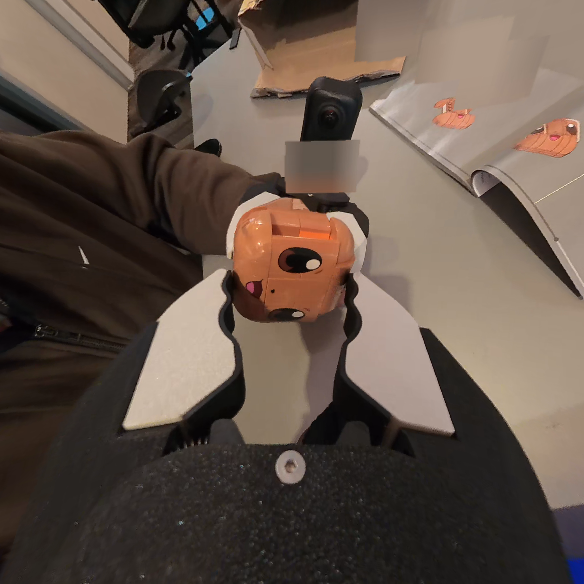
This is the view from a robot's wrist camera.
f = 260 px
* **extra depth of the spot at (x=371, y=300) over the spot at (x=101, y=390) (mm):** 38
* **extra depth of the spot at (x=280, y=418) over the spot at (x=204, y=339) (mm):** 232
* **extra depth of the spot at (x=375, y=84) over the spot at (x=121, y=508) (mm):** 307
